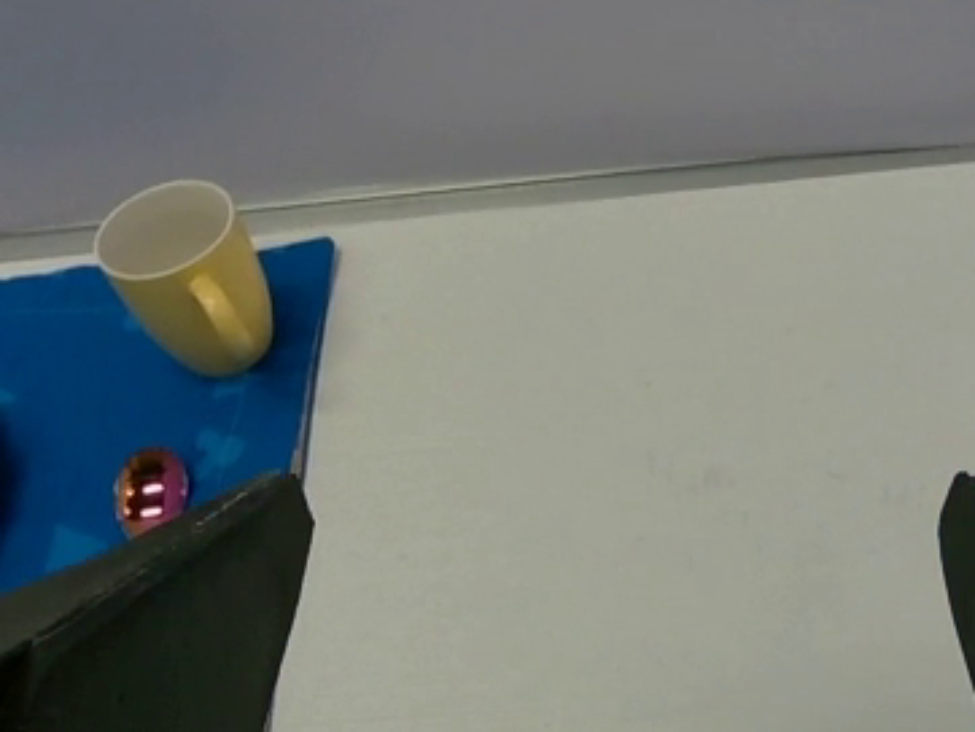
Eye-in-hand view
<question>How wide does the hand have to open to take the cream mug?</question>
<answer>~7.5 centimeters</answer>
<question>How much distance separates the camera from the spoon?</question>
<answer>~57.8 centimeters</answer>
<question>The cream mug is how far from the camera?</question>
<answer>~62.0 centimeters</answer>
<question>What is the length of the cream mug at its widest or tallest, whichever is longer?</question>
<answer>~11.7 centimeters</answer>
<question>If you stretched a string from the cream mug located at (173,248) straight to the spoon located at (154,477), how long would it be?</question>
<answer>~13.6 centimeters</answer>
